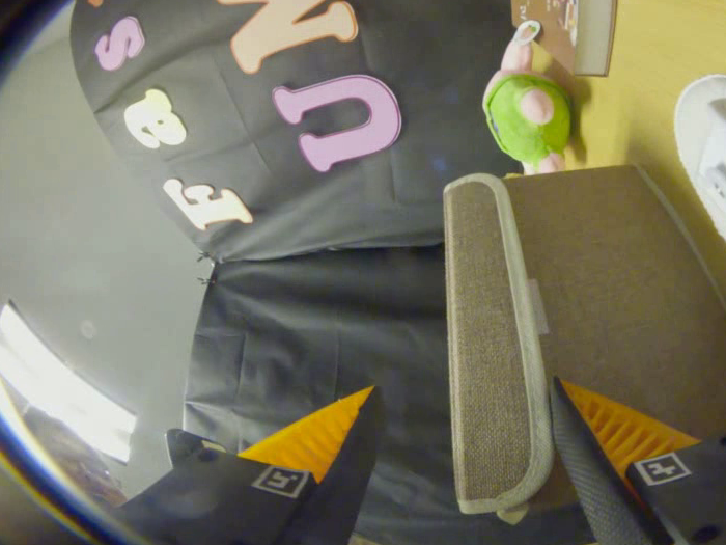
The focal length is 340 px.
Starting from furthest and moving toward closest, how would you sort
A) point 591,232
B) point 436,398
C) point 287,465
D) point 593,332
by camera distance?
point 436,398
point 591,232
point 593,332
point 287,465

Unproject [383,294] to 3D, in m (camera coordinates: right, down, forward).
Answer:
(0.060, 0.076, 1.039)

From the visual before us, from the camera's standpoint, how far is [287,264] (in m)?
1.28

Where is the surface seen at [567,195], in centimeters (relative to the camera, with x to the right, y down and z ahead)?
(13.9, -6.2, 19.9)

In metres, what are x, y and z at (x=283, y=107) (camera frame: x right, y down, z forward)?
(-0.241, -0.478, 0.786)

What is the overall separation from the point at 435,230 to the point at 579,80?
2.777ft

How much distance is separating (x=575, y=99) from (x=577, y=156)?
9.0cm

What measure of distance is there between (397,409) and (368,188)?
718mm

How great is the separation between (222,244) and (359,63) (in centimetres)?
101.4

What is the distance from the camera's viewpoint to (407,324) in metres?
0.95

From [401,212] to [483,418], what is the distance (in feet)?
3.22

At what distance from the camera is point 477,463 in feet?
0.38

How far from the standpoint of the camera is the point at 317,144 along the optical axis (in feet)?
2.91

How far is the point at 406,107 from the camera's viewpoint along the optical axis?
74.1 cm

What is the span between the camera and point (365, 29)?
0.56 meters

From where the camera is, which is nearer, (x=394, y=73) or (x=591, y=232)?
(x=591, y=232)

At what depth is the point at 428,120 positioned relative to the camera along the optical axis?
2.507ft

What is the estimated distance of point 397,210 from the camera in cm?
106.2

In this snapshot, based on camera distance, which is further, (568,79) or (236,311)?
(236,311)

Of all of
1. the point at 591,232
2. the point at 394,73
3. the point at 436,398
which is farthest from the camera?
the point at 436,398

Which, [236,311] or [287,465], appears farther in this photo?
[236,311]

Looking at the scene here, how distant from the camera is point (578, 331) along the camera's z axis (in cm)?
14.4

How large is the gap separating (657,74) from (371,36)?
0.64m
